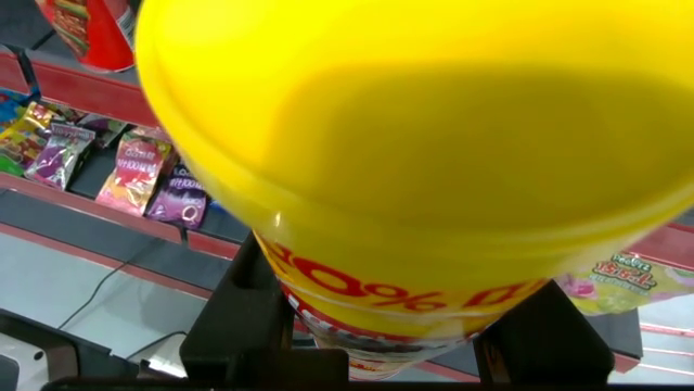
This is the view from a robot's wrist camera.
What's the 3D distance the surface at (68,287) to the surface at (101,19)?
Best guess: 115.0 centimetres.

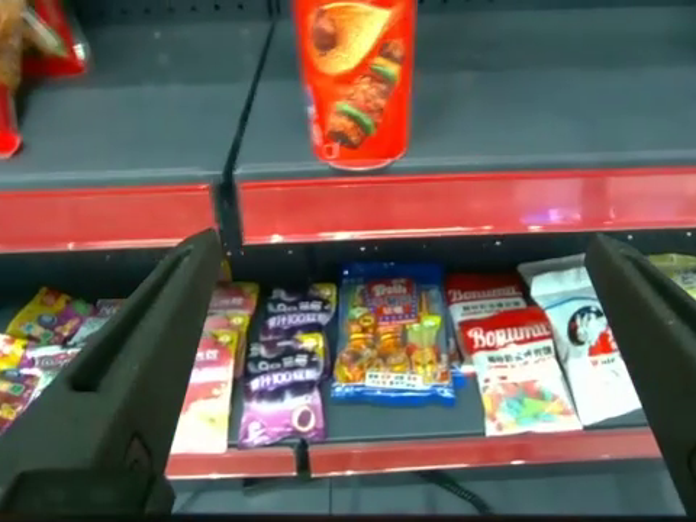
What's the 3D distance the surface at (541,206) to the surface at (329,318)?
Best guess: 44.7 centimetres.

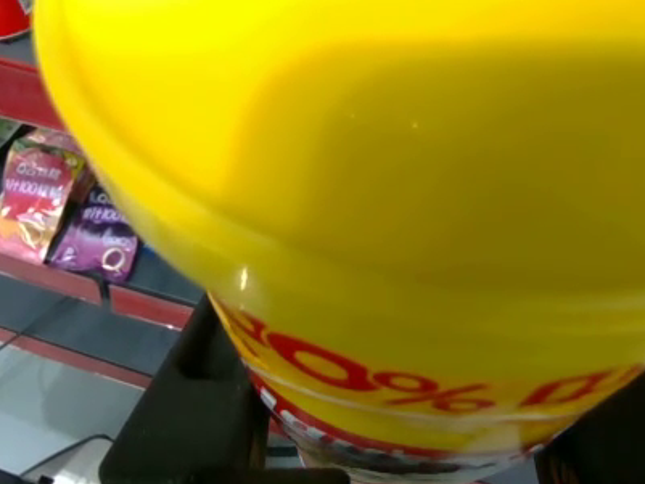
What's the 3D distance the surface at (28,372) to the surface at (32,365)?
Best guess: 1.5 centimetres.

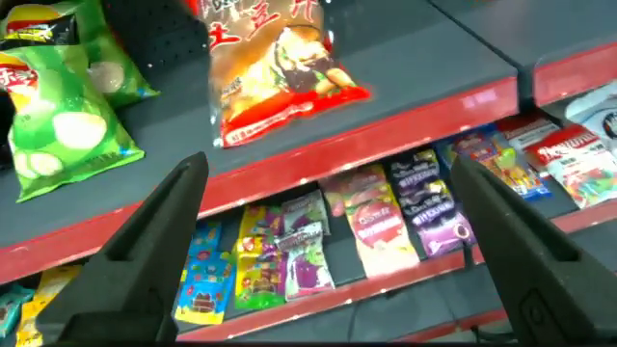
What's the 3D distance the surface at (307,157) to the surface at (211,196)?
Best guess: 11.2 centimetres.

